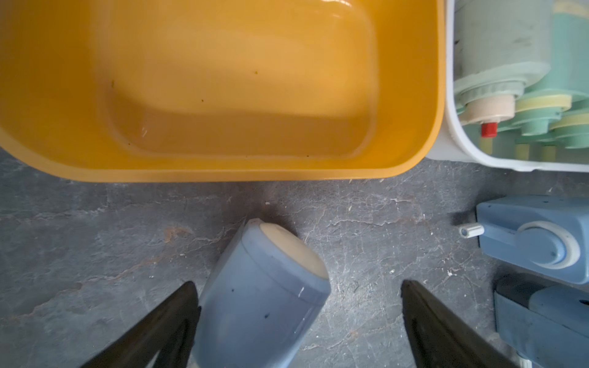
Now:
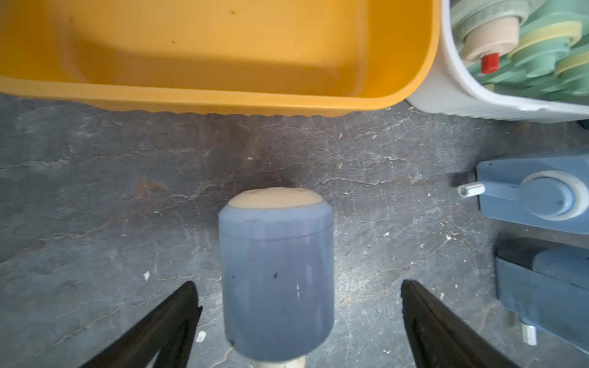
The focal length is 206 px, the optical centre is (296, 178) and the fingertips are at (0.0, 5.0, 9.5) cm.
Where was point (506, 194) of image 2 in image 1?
[503, 238]
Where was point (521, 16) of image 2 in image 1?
[517, 94]
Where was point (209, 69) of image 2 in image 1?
[233, 124]
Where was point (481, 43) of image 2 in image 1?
[481, 113]
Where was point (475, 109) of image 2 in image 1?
[475, 162]
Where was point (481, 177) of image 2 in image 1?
[481, 218]
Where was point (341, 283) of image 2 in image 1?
[349, 318]
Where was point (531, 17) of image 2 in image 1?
[526, 90]
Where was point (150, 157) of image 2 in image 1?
[178, 204]
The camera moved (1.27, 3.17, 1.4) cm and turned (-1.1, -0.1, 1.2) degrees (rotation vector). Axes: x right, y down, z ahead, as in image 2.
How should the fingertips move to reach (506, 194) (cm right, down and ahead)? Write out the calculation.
Match in image 1: (503, 238)
Lens distortion: small, but non-square pixels can throw off triangulation
Estimated depth ≈ 17.9 cm
Right of the camera = (x - centre x) × depth / focal length = (506 - 296) × 17.9 / 206 = 18.2 cm
Down from the camera = (y - centre y) × depth / focal length = (194 - 178) × 17.9 / 206 = 1.4 cm
From the fingertips = (right, down, depth) - fingertips = (18.2, 1.4, 17.9) - (0.0, 5.0, 9.5) = (18.2, -3.6, 8.4) cm
Would the fingertips close on that exact spot? no
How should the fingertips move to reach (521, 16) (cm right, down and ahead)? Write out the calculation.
Match in image 1: (517, 94)
Lens distortion: small
Without the rotation = (517, 94) rotated by (1.1, 0.1, -1.2) degrees = (518, 85)
Disparity in y = 85 - 16 = 69 px
Pixels from centre = 85 - 178 = -93 px
Depth = (focal length × move down - pixels from centre × move ahead) / disparity = (206 × 3.17 - (-93) × 1.4) / 69 = (653.02 - (-130.2)) / 69 = 783.22 / 69 = 11.4 cm
Right of the camera ≈ 12.5 cm
Down from the camera ≈ -8.5 cm
From the fingertips = (right, down, depth) - fingertips = (12.5, -8.5, 11.4) - (0.0, 5.0, 9.5) = (12.5, -13.5, 1.9) cm
Would the fingertips close on that exact spot? no
